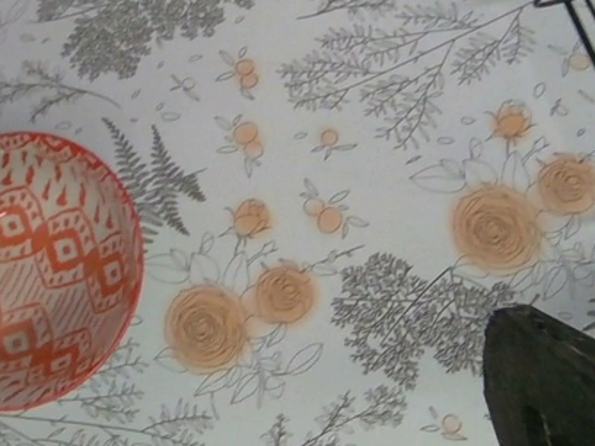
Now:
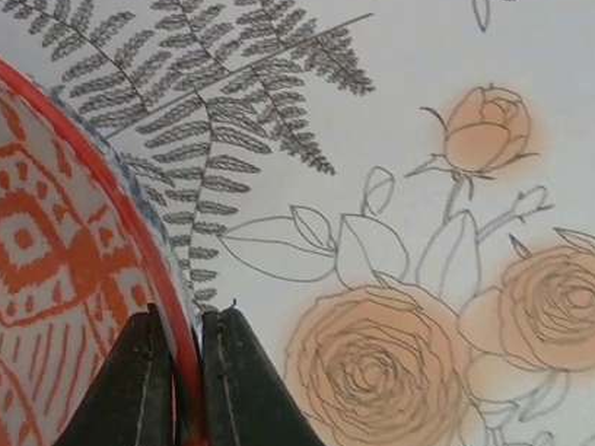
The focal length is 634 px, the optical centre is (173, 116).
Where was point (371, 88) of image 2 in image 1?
[204, 199]
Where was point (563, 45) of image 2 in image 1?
[279, 183]
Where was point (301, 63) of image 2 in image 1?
[176, 188]
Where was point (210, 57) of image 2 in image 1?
[139, 185]
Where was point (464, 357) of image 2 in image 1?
[242, 317]
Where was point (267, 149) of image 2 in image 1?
[161, 224]
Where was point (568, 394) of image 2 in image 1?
[286, 333]
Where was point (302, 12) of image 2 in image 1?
[178, 167]
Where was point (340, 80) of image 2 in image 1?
[192, 196]
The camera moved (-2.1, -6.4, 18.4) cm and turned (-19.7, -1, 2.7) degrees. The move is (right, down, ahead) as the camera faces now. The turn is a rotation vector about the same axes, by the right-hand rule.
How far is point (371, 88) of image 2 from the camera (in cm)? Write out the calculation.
Match in image 1: (204, 199)
Lens distortion: small
Corrected for the turn = (204, 199) rotated by (19.7, 1, -2.7) degrees = (214, -23)
Parallax in x = 214 − 371 = -157 px
Pixels from centre = 214 − 173 = 41 px
Depth = (focal length × move right − pixels from centre × move ahead) ÷ parallax = (634 × (-2.1) − 41 × 18.4) ÷ (-157) = (-1331.4 − 754.4) ÷ (-157) = -2085.8 ÷ (-157) = 13.3 cm
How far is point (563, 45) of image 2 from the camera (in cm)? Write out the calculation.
Match in image 1: (279, 183)
Lens distortion: small
Corrected for the turn = (279, 183) rotated by (19.7, 1, -2.7) degrees = (291, -44)
Parallax in x = 291 − 563 = -272 px
Pixels from centre = 291 − 173 = 118 px
Depth = (focal length × move right − pixels from centre × move ahead) ÷ parallax = (634 × (-2.1) − 118 × 18.4) ÷ (-272) = (-1331.4 − 2171.2) ÷ (-272) = -3502.6 ÷ (-272) = 12.9 cm
